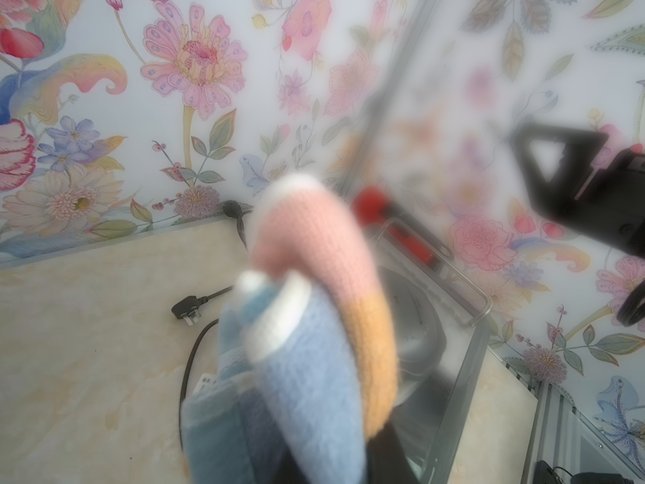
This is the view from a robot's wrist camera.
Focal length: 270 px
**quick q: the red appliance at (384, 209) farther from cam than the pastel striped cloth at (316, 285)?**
yes

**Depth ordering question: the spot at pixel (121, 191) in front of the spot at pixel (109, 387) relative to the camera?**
no

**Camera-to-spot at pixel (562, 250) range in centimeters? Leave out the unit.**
54.4

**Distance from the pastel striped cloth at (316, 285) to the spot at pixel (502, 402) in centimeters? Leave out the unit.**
67.8

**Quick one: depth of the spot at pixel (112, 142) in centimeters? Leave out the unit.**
41.8

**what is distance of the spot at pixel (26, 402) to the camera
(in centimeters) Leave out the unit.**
33.2

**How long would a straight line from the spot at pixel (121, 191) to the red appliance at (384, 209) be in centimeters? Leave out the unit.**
44.8

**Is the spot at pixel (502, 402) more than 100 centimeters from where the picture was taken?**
no

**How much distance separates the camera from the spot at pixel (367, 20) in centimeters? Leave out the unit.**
55.3

